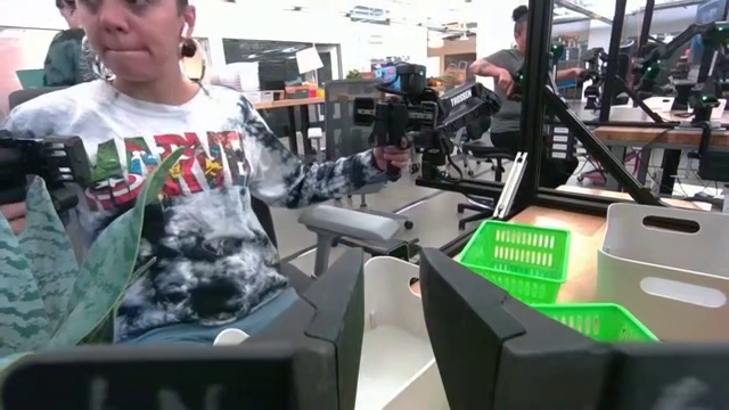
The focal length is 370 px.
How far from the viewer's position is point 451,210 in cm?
301.0

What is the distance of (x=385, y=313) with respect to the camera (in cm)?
42.2

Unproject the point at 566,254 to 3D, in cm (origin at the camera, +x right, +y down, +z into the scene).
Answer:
(24.8, 6.3, 44.1)

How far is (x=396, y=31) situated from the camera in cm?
407.3

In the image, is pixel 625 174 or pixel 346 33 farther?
pixel 346 33

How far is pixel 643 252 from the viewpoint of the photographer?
511mm

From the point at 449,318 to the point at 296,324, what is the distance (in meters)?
0.037

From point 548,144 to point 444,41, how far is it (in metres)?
3.704

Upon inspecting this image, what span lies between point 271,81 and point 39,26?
1880 mm

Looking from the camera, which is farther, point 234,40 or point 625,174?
point 234,40

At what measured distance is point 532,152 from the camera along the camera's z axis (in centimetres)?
73.5

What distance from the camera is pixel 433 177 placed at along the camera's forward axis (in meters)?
0.932

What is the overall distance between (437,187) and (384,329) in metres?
0.576

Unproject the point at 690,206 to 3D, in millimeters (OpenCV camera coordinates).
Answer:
(612, 8, 674)

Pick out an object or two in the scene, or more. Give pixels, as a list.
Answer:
- person (183, 205)

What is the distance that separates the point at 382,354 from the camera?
1.177ft

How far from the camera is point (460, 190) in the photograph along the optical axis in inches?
34.88

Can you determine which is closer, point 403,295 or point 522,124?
point 403,295
